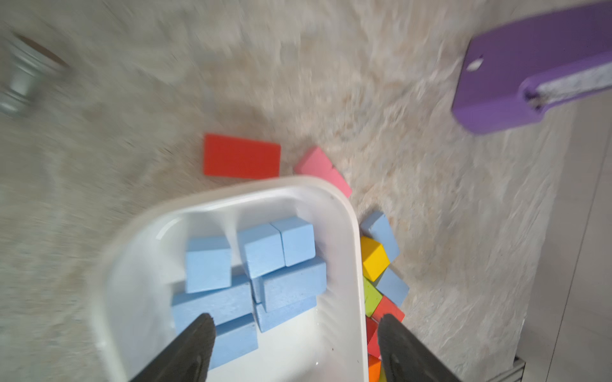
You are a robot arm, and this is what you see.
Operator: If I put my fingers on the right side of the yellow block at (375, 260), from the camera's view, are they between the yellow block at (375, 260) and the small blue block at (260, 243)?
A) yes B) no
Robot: B
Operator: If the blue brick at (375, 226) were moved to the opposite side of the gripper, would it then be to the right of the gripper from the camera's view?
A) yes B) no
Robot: B
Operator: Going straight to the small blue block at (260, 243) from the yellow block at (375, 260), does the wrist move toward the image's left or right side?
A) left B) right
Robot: A
